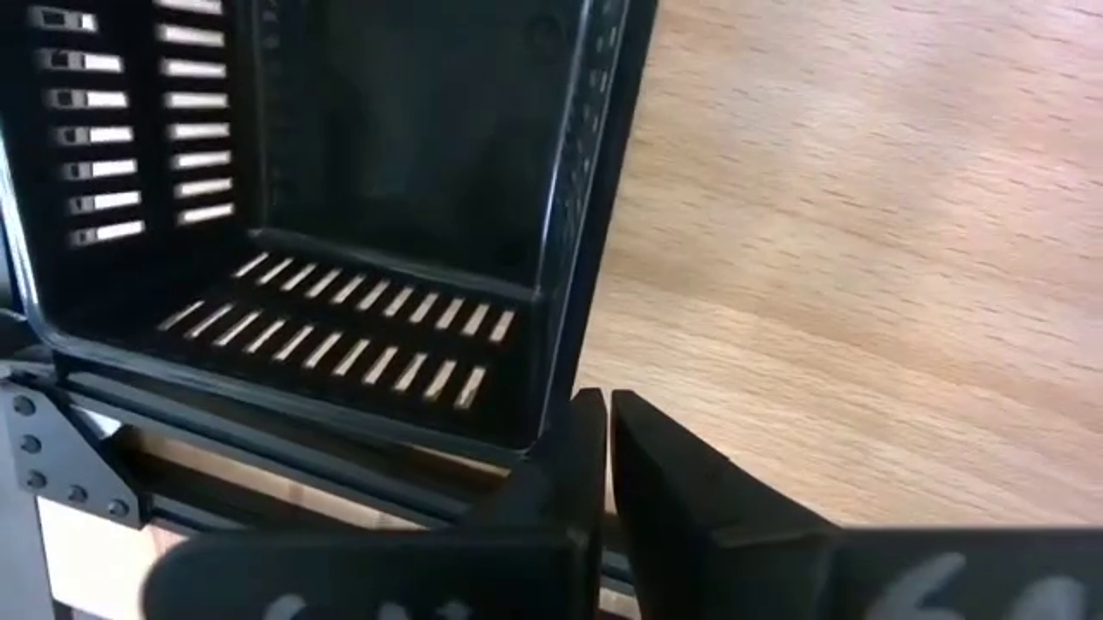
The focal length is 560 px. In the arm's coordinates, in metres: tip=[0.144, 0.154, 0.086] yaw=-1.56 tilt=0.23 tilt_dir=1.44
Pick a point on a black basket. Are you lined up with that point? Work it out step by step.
Black basket: at (300, 179)
Where the gripper would land: (643, 297)
Offset right in the picture ≈ -0.126 m
Offset up in the picture ≈ 0.036 m
Picture right, in the arm's axes = (cos(yaw), sin(yaw)) = (cos(-1.56), sin(-1.56)) = (0.011, -1.000)
Picture up, in the arm's axes = (-sin(yaw), cos(yaw)) = (1.000, 0.011)
Move = offset right × picture right + offset up × picture up = -0.126 × (0.011, -1.000) + 0.036 × (1.000, 0.011) = (0.035, 0.126) m
New position = tip + move = (0.144, 0.154) + (0.035, 0.126) = (0.179, 0.280) m
Distance to move = √(0.035² + 0.126²) = 0.131 m
Lined up (within 0.02 m)? 0.131 ≥ 0.02, so no
